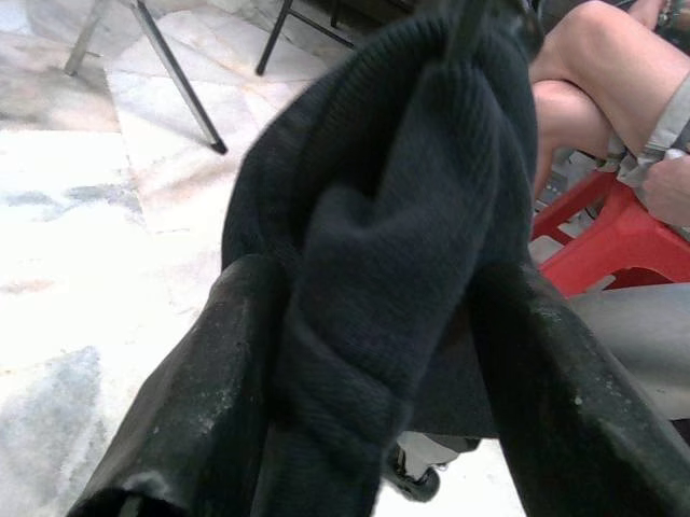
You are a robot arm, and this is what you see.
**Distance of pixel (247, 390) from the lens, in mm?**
Somewhere near 61 mm.

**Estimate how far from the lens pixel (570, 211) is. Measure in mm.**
It's about 965 mm away.

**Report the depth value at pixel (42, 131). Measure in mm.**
Estimated at 942 mm.

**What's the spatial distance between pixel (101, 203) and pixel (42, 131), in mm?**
236 mm

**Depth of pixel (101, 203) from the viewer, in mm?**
Maybe 891 mm.

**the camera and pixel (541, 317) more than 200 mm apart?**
No

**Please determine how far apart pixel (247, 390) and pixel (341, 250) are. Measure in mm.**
I get 26 mm.

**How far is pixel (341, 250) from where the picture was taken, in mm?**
I'd say 72 mm.

